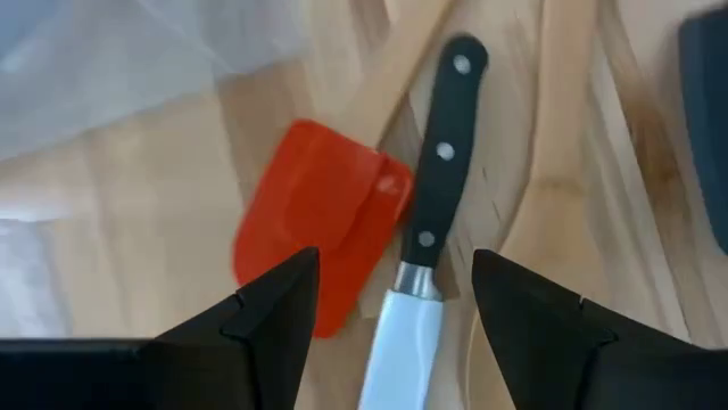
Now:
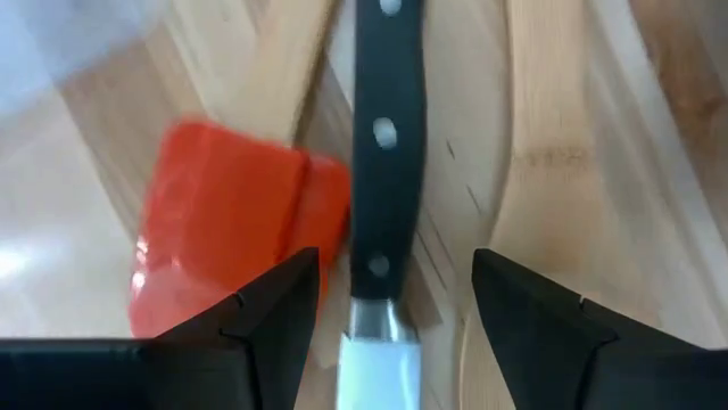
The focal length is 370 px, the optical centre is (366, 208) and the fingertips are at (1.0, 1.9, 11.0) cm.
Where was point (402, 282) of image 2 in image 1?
[439, 256]
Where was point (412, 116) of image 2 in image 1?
[464, 144]
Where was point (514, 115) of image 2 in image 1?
[533, 156]
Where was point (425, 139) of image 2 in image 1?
[470, 163]
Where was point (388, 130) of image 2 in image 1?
[447, 149]
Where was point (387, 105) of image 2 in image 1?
[448, 134]
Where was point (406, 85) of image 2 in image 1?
[463, 125]
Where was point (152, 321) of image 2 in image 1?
[249, 265]
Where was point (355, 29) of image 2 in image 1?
[433, 81]
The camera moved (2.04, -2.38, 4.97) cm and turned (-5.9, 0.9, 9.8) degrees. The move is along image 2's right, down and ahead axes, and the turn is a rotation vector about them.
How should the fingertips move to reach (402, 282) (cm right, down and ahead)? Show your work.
Match in image 1: (439, 256)
Lens distortion: small
With the camera's turn undone = (439, 256) rotated by (5.9, -0.9, -9.8) degrees = (436, 205)
Disparity in y = 205 - 282 = -77 px
Pixels from centre = 205 - 208 = -3 px
Depth = (focal length × move down - pixels from centre × move ahead) / disparity = (370 × (-2.38) - (-3) × 4.97) / (-77) = (-880.6 - (-14.91)) / (-77) = -865.69 / (-77) = 11.2 cm
Right of the camera = (x - centre x) × depth / focal length = (402 - 366) × 11.2 / 370 = 1.1 cm
Down from the camera = (y - centre y) × depth / focal length = (282 - 208) × 11.2 / 370 = 2.2 cm
Offset = (right, down, depth) - fingertips = (1.1, 2.2, 11.2) - (1.0, 1.9, 11.0) = (0.1, 0.3, 0.2) cm
Between the fingers? yes
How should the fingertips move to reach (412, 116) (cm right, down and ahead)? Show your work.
Match in image 1: (464, 144)
Lens distortion: small
With the camera's turn undone = (464, 144) rotated by (5.9, -0.9, -9.8) degrees = (444, 89)
Disparity in x = 444 - 412 = 32 px
Pixels from centre = 444 - 366 = 78 px
Depth = (focal length × move right - pixels from centre × move ahead) / disparity = (370 × 2.04 - 78 × 4.97) / 32 = (754.8 - 387.66) / 32 = 367.14 / 32 = 11.5 cm
Right of the camera = (x - centre x) × depth / focal length = (412 - 366) × 11.5 / 370 = 1.4 cm
Down from the camera = (y - centre y) × depth / focal length = (116 - 208) × 11.5 / 370 = -2.9 cm
Offset = (right, down, depth) - fingertips = (1.4, -2.9, 11.5) - (1.0, 1.9, 11.0) = (0.4, -4.8, 0.5) cm
Between the fingers? no
